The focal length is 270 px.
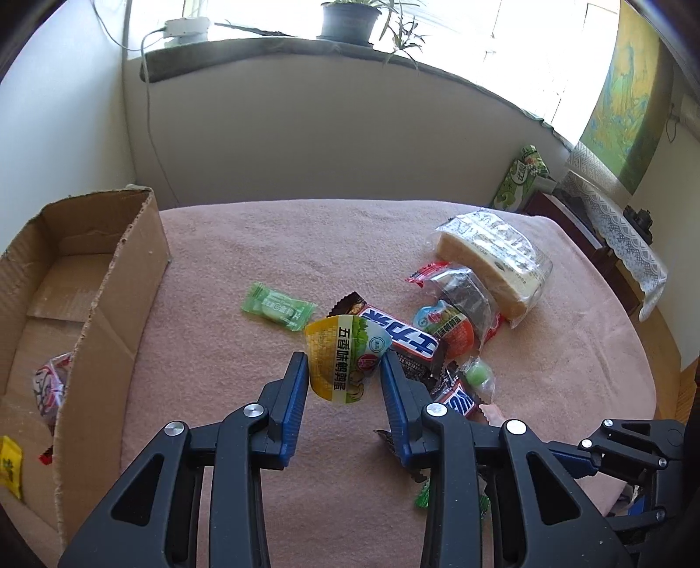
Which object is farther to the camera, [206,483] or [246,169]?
[246,169]

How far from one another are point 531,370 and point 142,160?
785mm

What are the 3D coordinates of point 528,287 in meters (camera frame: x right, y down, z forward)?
(0.155, -0.002, 0.189)

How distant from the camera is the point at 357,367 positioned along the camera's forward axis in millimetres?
113

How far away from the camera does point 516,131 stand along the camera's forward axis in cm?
66.2

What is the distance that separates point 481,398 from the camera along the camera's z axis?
15.4 cm

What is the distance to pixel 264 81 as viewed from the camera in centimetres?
42.4

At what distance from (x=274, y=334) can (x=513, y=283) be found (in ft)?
0.626

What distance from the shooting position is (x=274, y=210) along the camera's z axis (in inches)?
9.74

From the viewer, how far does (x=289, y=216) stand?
0.245 m

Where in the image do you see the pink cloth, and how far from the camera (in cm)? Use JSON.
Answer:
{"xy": [245, 227], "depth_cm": 22.4}

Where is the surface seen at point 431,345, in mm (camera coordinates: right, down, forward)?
(53, 34, 157)

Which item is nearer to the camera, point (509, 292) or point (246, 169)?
point (509, 292)

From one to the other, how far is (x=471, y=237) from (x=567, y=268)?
23.4 cm

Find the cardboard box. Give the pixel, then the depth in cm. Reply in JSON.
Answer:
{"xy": [114, 306], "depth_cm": 10.3}

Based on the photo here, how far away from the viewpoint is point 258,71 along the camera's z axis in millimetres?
403

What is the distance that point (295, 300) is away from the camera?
18.0 centimetres

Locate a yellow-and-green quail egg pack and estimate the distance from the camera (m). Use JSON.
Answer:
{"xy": [345, 362], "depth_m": 0.112}

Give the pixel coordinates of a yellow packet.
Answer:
[11,465]

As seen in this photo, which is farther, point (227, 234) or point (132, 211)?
point (227, 234)

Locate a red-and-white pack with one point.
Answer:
(50, 385)

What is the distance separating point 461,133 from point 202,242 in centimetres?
77.1
